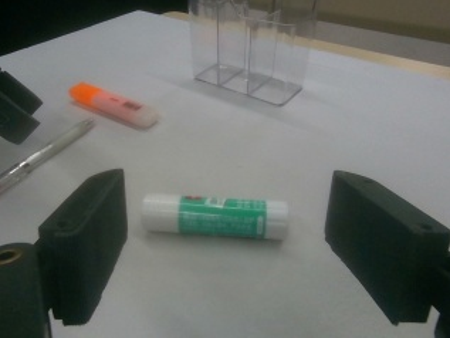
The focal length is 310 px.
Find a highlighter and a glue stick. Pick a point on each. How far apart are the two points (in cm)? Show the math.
Highlighter: at (135, 114), depth ≈ 31.6 cm
Glue stick: at (217, 216), depth ≈ 19.9 cm
Difference across the image ≈ 11.5 cm
Depth difference = 31.6 − 19.9 = 11.7 cm
Distance = √(difference across the image² + depth difference²) = √(11.5² + 11.7²) = 16.4 cm
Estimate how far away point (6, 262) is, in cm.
6.0
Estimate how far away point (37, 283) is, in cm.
5.4
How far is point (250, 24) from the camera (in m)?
0.305
